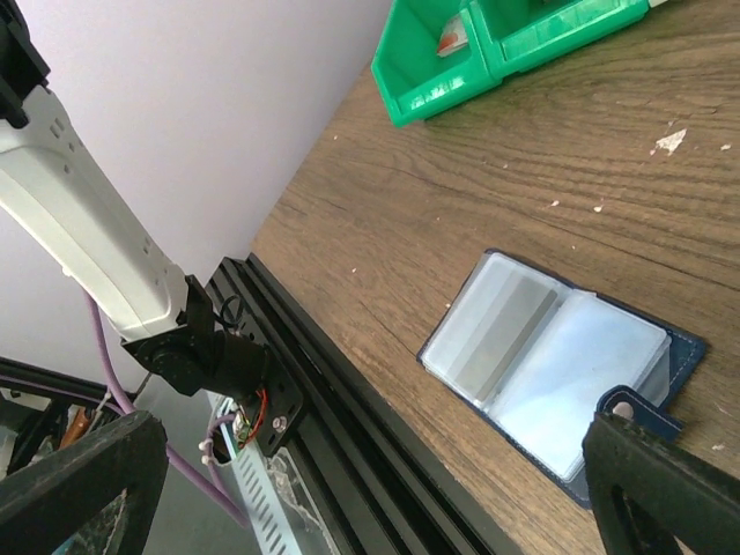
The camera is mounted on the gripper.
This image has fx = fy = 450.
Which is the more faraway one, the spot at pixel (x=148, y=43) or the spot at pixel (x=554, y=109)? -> the spot at pixel (x=148, y=43)
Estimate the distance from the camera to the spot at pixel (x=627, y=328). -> 0.25 m
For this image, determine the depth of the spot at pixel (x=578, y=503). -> 0.23 m
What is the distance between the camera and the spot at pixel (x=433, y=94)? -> 0.44 m
